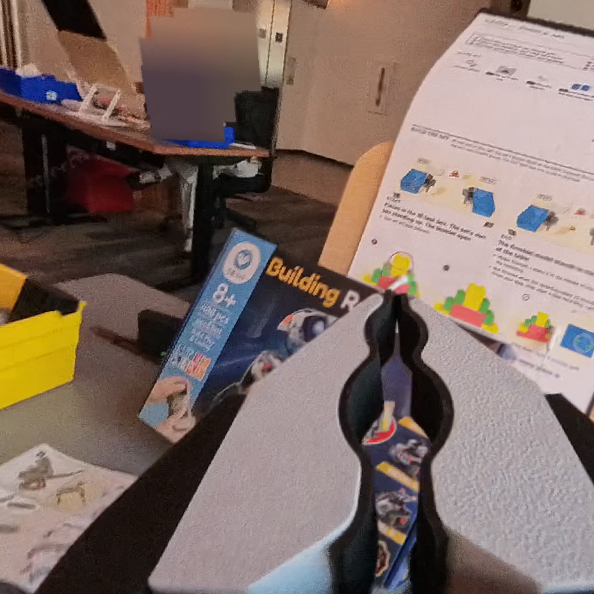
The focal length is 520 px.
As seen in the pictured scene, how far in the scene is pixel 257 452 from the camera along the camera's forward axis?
0.278 ft

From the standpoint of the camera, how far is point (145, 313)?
0.734 meters

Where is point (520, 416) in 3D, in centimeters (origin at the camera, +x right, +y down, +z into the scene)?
(3.9, 2.1, 8.3)

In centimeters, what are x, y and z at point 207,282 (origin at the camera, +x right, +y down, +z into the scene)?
(-8.5, -1.0, 57.7)

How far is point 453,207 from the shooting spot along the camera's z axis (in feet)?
1.704

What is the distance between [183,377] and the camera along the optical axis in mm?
554

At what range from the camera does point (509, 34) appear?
0.578 m

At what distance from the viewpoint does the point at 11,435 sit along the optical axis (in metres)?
0.572

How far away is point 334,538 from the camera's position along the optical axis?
0.068 m

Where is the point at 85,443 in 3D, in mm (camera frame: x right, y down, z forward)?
(-204, 153, 567)

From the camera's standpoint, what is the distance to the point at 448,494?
7.1cm

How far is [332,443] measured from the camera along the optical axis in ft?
0.274
